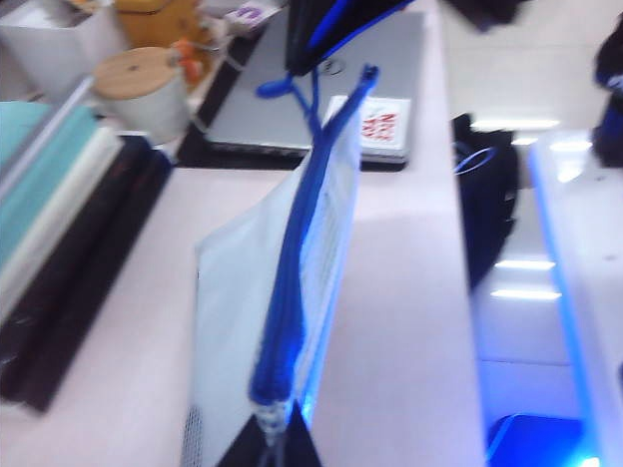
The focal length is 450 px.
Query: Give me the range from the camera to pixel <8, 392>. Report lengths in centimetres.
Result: Somewhere near 33.0cm.
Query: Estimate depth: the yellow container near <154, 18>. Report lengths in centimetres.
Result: The yellow container near <154, 18> sits about 54.4cm away.
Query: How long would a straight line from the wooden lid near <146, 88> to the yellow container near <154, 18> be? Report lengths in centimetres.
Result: Around 10.7cm.
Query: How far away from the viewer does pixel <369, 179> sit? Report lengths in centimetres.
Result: 47.5cm or so.
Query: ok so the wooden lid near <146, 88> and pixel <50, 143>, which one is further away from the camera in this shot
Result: The wooden lid near <146, 88> is further.
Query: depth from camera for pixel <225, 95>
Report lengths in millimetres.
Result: I'd say 598mm.
